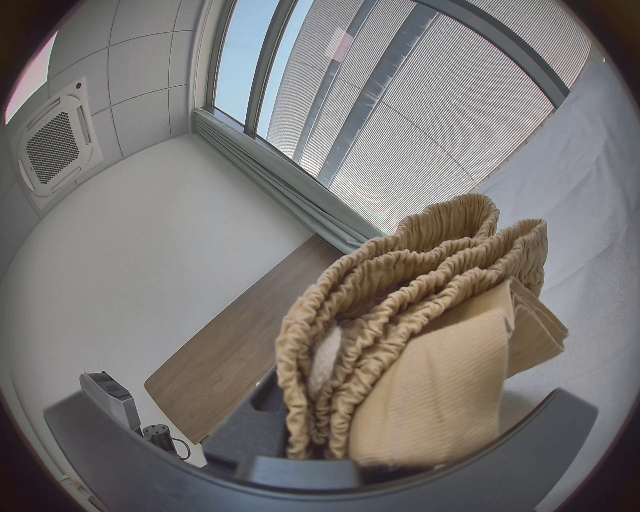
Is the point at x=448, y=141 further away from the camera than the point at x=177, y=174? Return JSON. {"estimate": false}
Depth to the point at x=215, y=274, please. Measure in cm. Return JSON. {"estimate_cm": 94.1}
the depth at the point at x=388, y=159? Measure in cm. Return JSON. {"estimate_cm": 85.4}
